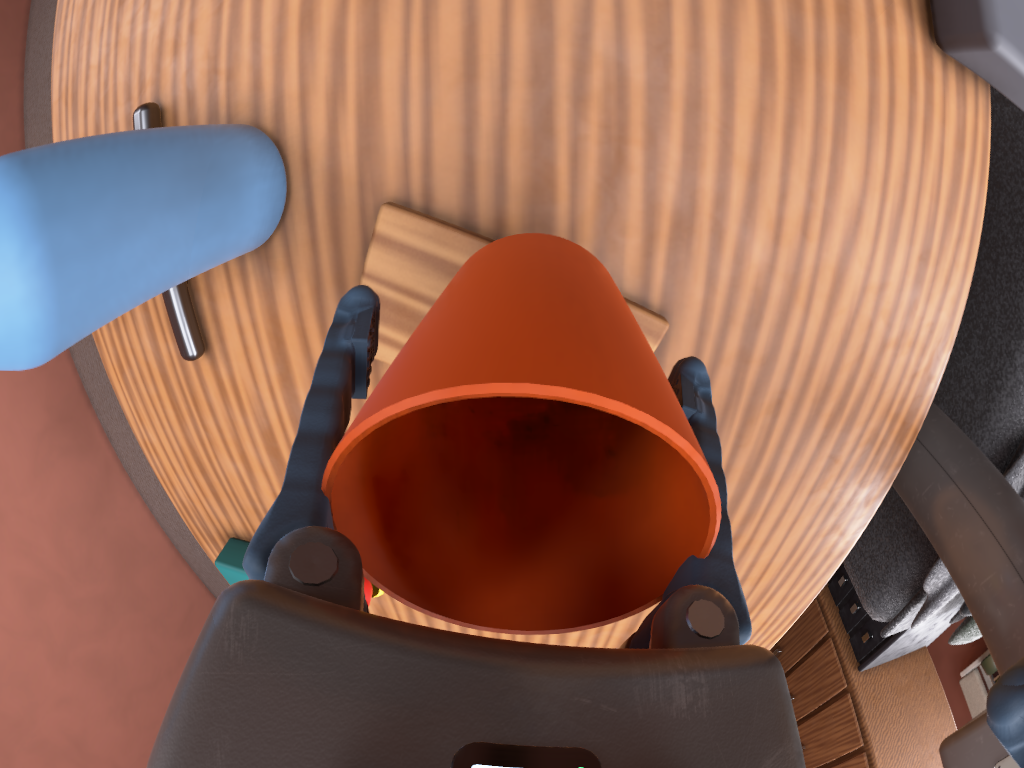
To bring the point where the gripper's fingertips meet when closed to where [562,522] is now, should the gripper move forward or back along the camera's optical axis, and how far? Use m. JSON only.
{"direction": "back", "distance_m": 0.031}

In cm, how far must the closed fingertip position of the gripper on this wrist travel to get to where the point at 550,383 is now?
11.2

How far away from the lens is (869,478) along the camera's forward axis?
13.94 inches

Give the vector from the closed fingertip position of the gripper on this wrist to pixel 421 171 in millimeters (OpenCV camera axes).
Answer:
(-68, -132, 83)

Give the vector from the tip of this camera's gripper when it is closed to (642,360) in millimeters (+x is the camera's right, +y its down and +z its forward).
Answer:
(23, 9, -87)

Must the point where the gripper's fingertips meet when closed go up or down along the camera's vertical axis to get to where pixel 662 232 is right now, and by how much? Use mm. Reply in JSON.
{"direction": "up", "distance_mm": 91}

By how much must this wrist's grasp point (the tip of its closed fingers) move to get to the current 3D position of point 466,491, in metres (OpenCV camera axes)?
(-0.023, 0.054, -0.023)

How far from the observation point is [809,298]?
0.271m

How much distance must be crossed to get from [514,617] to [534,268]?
0.352ft

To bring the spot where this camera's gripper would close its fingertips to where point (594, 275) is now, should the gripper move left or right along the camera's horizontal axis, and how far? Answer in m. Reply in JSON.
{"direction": "right", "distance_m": 0.022}

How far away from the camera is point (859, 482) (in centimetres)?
35.8

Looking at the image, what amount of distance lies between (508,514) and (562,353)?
94mm

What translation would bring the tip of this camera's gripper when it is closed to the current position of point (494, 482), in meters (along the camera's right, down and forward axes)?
(-0.013, 0.053, -0.014)

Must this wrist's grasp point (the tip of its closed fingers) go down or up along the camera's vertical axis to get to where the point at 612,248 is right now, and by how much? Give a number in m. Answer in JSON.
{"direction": "up", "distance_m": 0.080}

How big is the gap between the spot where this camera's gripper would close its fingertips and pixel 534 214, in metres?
0.137

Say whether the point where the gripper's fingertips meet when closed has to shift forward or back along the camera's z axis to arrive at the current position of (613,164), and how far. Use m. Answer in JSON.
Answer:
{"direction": "forward", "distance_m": 0.069}

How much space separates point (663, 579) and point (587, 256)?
12.1cm

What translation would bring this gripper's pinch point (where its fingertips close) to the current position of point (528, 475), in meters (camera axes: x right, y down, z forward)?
(0.001, 0.051, -0.008)

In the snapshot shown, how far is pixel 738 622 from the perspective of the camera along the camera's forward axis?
0.237 ft

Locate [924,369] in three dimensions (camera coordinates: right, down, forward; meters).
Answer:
(0.422, -0.015, 0.282)
